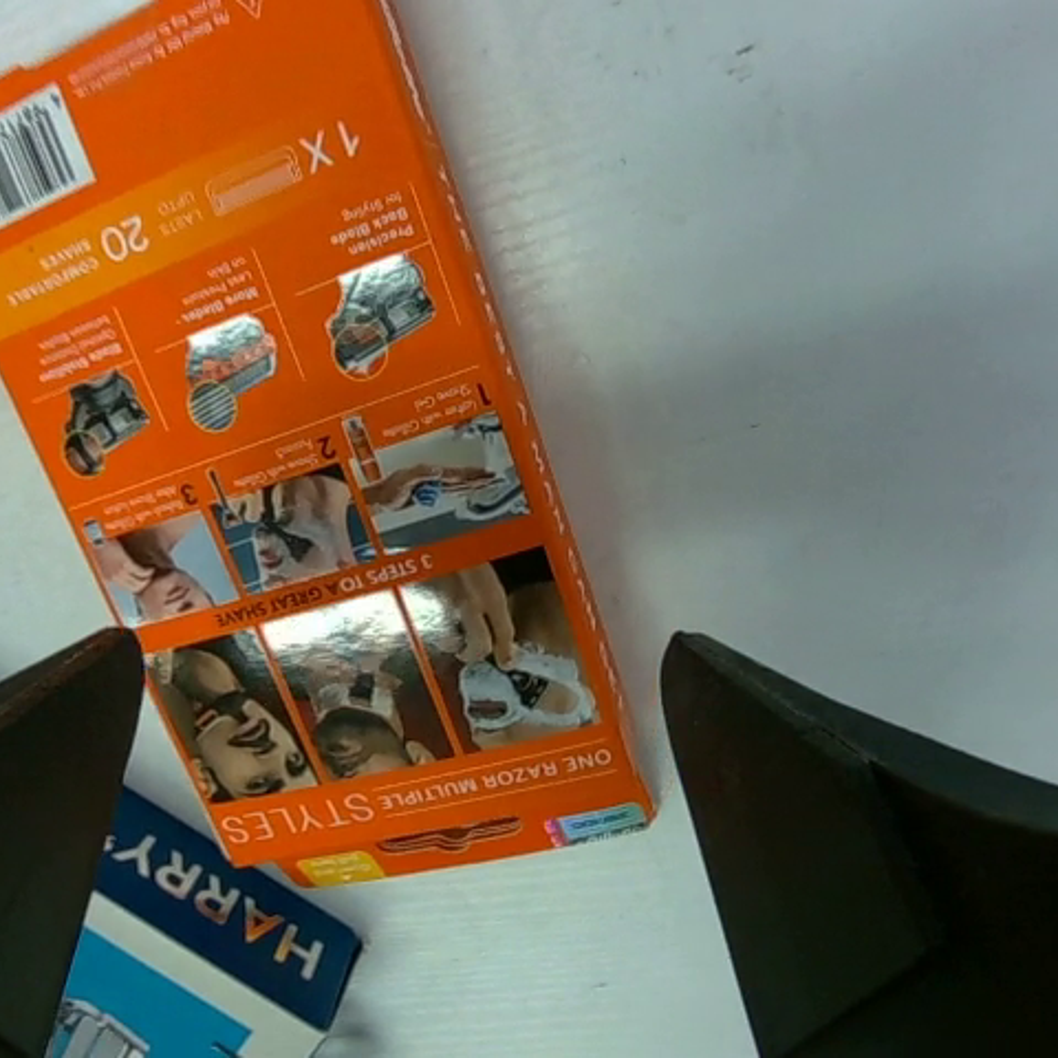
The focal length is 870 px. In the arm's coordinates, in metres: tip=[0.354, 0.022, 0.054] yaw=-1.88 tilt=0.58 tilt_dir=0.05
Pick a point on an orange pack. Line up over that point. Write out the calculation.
Orange pack: pixel (197, 219)
Going straight down, the gripper lands at: (414, 581)
Error right in the picture ≈ -0.042 m
Error up in the picture ≈ 0.069 m
Picture right, in the arm's axes = (cos(yaw), sin(yaw)) = (cos(-1.88), sin(-1.88)) = (-0.304, -0.953)
Picture up, in the arm's axes = (-sin(yaw), cos(yaw)) = (0.953, -0.304)
Move = error right · picture right + error up · picture up = -0.042 · (-0.304, -0.953) + 0.069 · (0.953, -0.304) = (0.079, 0.019) m
New position = tip + move = (0.354, 0.022) + (0.079, 0.019) = (0.433, 0.041) m
Distance to move = √(0.079² + 0.019²) = 0.081 m
Lined up before the move (within 0.02 m)? 0.081 ≥ 0.02, so no
